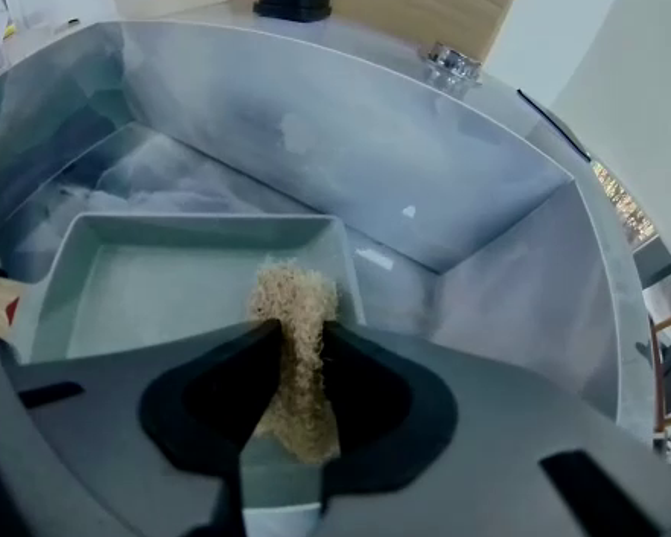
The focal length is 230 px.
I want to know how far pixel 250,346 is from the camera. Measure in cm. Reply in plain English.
The estimated depth of pixel 250,346 from the camera is 8.0 cm.
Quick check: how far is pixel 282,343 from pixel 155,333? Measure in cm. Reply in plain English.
The segment joining pixel 282,343 and pixel 155,333 has a length of 9.6 cm.
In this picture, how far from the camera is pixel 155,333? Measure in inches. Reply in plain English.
The camera sees pixel 155,333 at a depth of 5.1 in.
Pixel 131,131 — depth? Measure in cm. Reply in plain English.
The camera sees pixel 131,131 at a depth of 18.2 cm.
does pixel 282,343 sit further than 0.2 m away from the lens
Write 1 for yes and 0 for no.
0
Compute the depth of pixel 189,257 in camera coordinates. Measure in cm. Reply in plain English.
In camera coordinates, pixel 189,257 has a depth of 15.4 cm.
